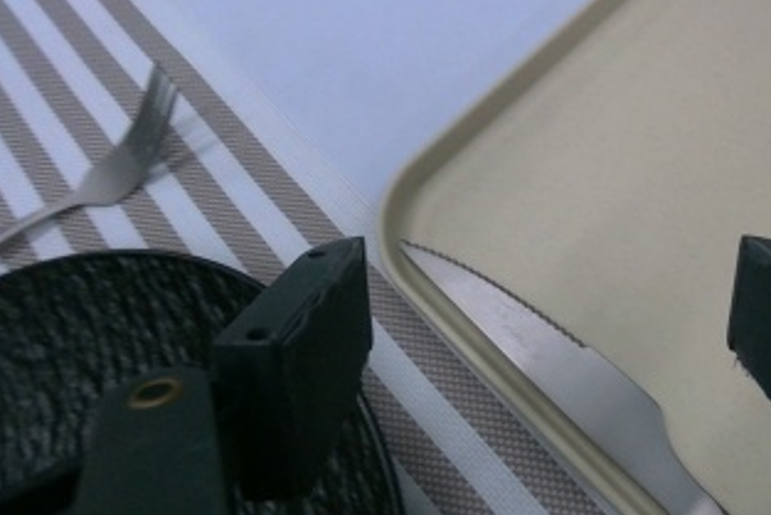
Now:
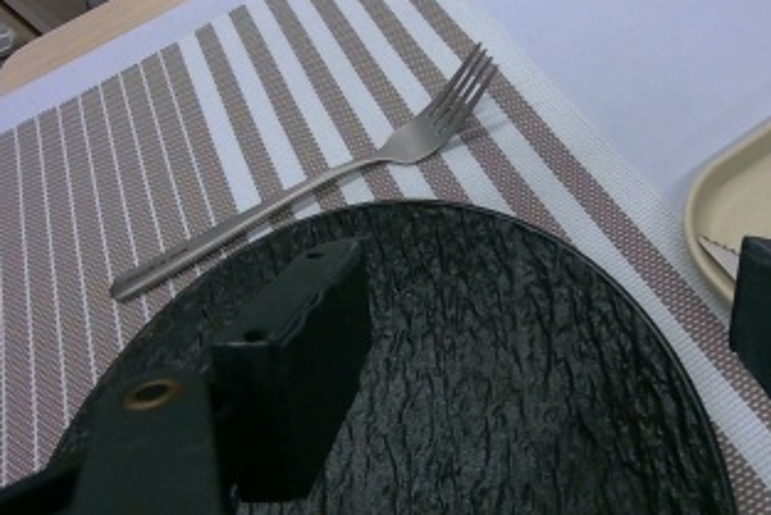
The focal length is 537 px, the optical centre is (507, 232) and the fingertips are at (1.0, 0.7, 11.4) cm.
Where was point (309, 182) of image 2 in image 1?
out of view
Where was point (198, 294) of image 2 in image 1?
out of view
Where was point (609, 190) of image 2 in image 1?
[321, 205]
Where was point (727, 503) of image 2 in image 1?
out of view
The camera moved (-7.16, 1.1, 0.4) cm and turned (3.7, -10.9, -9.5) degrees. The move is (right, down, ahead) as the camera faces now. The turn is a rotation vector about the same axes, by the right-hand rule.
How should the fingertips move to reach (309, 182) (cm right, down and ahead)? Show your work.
Same point in image 1: out of view, so can't triangulate
Depth ≈ 24.1 cm
Right of the camera = (x - centre x) · depth / focal length = (309 - 507) · 24.1 / 537 = -8.9 cm
Down from the camera = (y - centre y) · depth / focal length = (182 - 232) · 24.1 / 537 = -2.2 cm
Offset = (right, down, depth) - fingertips = (-8.9, -2.2, 24.1) - (1.0, 0.7, 11.4) = (-9.9, -2.9, 12.7) cm
Between the fingers? no
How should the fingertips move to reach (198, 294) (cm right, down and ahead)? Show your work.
Same point in image 1: out of view, so can't triangulate
Depth ≈ 20.2 cm
Right of the camera = (x - centre x) · depth / focal length = (198 - 507) · 20.2 / 537 = -11.6 cm
Down from the camera = (y - centre y) · depth / focal length = (294 - 232) · 20.2 / 537 = 2.3 cm
Offset = (right, down, depth) - fingertips = (-11.6, 2.3, 20.2) - (1.0, 0.7, 11.4) = (-12.6, 1.6, 8.8) cm
Between the fingers? no
